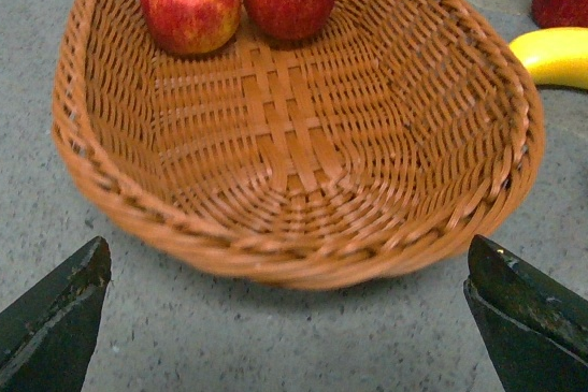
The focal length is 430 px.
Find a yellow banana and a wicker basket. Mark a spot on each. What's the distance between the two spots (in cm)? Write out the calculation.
Yellow banana: at (553, 54), depth ~ 29.0 cm
Wicker basket: at (343, 158), depth ~ 24.6 cm
Difference in the image plane ~ 16.9 cm
Depth difference = 29.0 - 24.6 = 4.4 cm
Straight-line distance = sqrt(difference in the image plane**2 + depth difference**2) = sqrt(16.9**2 + 4.4**2) = 17.5 cm
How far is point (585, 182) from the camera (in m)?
0.25
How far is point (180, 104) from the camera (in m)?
0.28
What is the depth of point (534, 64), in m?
0.29
